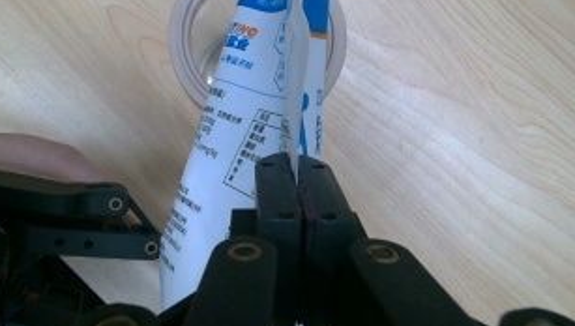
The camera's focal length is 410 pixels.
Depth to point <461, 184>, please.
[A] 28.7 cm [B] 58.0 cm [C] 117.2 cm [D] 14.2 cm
A
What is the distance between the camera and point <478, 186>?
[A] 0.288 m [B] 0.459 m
A
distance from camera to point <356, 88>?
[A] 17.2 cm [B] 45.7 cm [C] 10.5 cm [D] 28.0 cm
D
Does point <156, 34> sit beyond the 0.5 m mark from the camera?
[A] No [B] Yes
A
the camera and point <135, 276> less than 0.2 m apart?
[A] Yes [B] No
B
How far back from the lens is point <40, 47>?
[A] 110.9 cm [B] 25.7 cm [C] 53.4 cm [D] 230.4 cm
B
